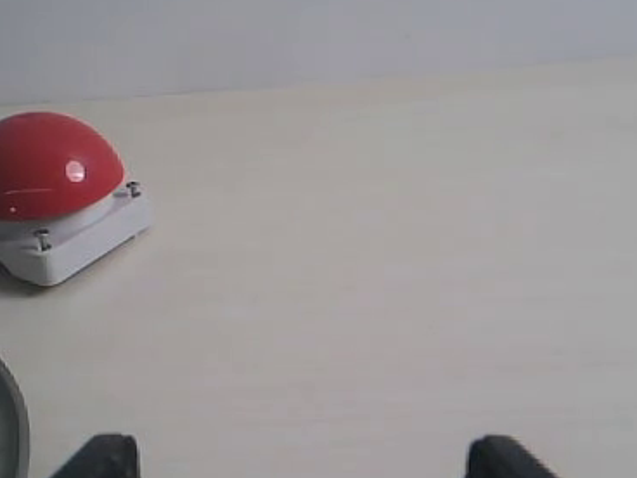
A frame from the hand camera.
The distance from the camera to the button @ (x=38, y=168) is 428 mm.
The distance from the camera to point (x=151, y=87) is 658 mm.
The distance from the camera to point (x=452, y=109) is 613 mm.
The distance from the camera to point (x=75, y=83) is 652 mm.
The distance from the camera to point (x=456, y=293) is 431 mm.
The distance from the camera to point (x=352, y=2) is 628 mm.
